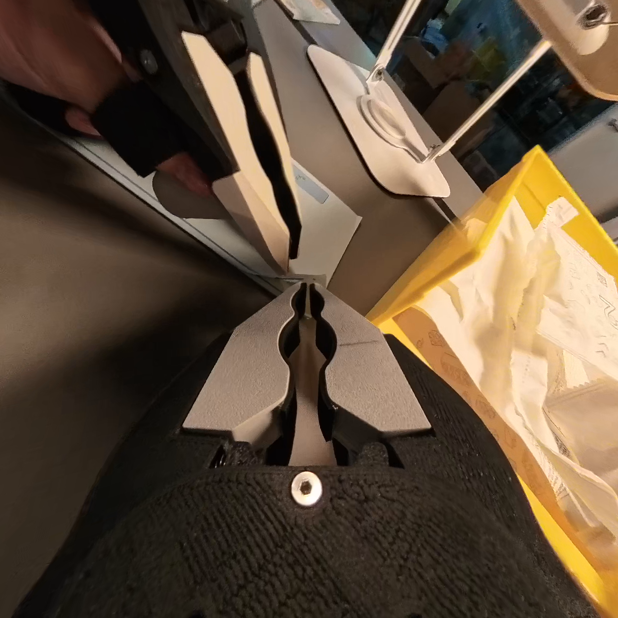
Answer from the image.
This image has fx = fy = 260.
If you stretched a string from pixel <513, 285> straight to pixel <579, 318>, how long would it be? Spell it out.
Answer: Four centimetres
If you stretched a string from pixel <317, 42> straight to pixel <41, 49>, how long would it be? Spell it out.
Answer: Thirty-eight centimetres
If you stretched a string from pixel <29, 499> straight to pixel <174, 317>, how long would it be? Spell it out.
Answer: Eight centimetres
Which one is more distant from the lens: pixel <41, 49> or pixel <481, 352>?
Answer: Pixel <481, 352>
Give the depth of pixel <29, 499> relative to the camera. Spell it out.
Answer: Nine centimetres
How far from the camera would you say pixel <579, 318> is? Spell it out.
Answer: Fifteen centimetres
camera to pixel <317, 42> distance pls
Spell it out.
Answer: Thirty-four centimetres
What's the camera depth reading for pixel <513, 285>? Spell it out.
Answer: Seventeen centimetres
